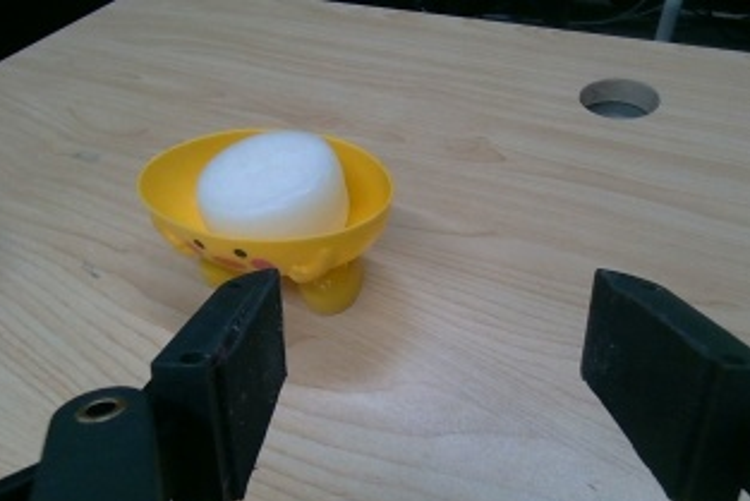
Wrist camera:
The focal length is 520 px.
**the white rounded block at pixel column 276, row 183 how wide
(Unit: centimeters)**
Just about 6.3 cm.

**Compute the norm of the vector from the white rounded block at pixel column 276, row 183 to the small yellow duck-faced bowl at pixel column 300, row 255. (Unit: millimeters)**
That's roughly 32 mm.

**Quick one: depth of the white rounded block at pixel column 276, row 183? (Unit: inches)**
About 8.5 in from the camera.

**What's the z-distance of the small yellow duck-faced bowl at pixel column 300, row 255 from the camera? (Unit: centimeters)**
Depth: 21.2 cm.

